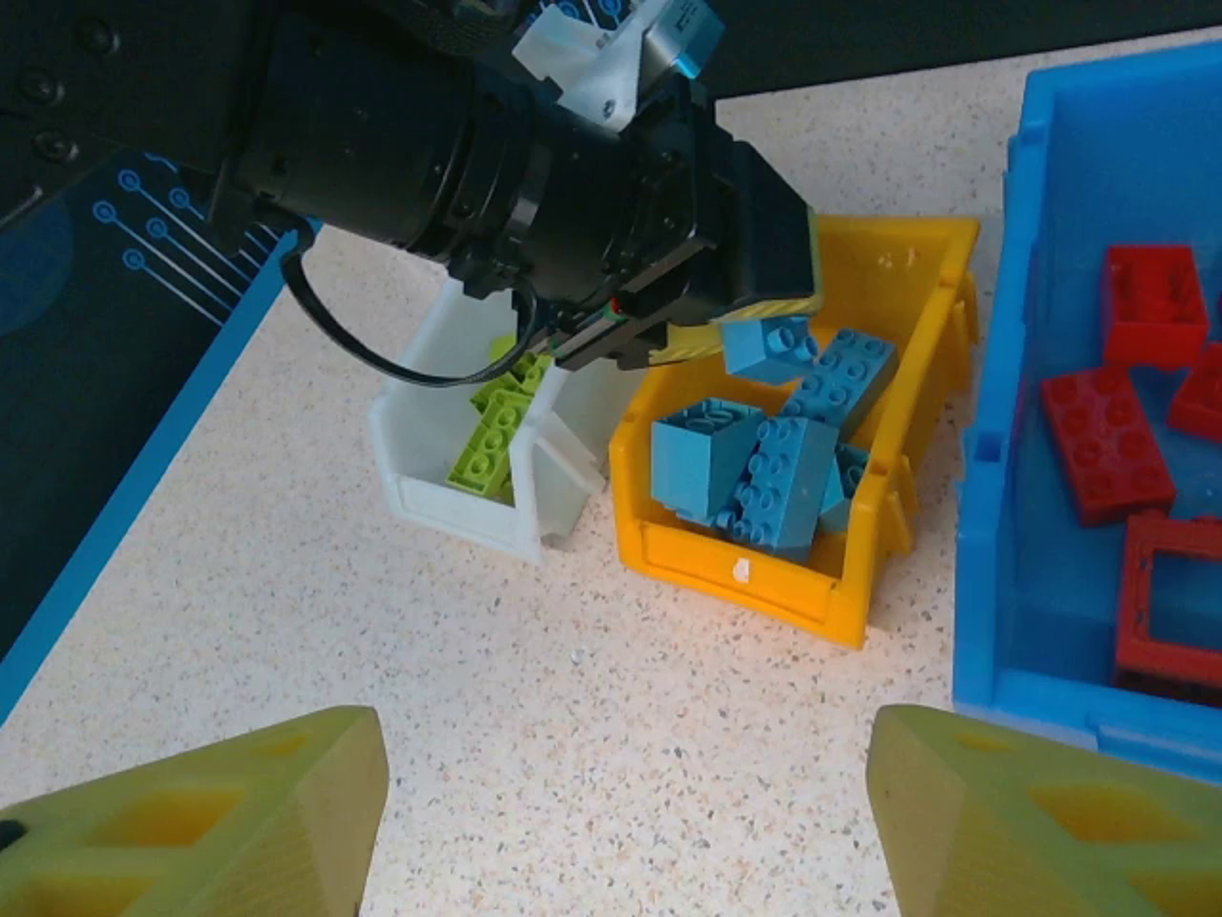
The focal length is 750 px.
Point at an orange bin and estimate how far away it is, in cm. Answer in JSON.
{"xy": [898, 277], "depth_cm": 34.6}
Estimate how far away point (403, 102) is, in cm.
17.9
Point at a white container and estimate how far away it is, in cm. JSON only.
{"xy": [422, 425], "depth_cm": 44.3}
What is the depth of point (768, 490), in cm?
33.2
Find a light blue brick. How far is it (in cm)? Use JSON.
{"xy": [774, 352], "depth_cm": 27.7}
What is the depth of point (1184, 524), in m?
0.26
